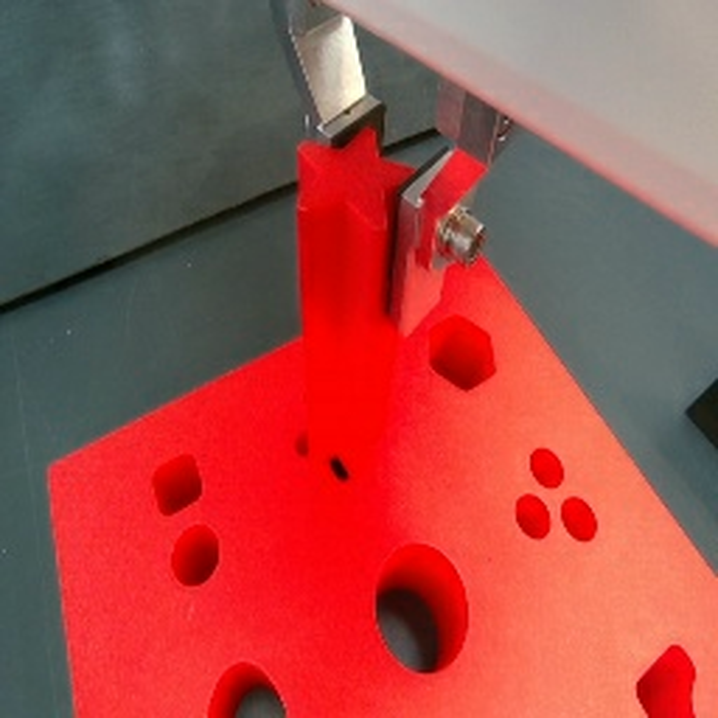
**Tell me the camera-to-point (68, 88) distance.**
26.6 cm

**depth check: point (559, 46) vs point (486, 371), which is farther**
point (486, 371)

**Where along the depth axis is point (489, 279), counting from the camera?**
24.2 cm

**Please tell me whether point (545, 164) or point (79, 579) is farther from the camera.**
point (545, 164)

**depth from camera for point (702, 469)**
25.3 cm

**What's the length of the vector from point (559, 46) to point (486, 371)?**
17.0 cm

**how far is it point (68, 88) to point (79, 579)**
22.6 cm

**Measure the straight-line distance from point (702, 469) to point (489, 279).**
15.2 cm

